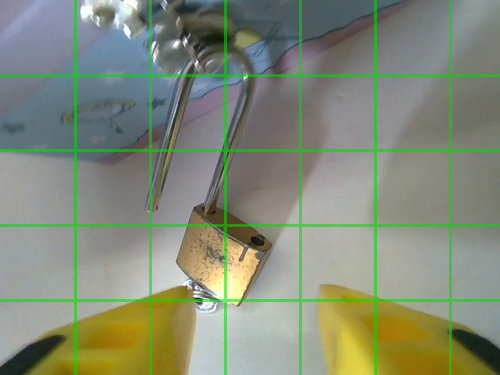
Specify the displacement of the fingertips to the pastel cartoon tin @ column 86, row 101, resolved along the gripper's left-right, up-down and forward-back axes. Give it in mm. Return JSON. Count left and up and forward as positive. {"left_mm": 52, "up_mm": 55, "forward_mm": 25}
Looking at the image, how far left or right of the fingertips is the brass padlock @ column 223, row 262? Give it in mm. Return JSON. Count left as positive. {"left_mm": 11}
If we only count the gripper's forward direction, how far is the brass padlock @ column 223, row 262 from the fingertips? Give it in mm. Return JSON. {"value_mm": 16}
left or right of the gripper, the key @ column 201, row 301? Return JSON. {"value": "left"}
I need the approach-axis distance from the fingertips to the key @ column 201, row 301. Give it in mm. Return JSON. {"value_mm": 24}
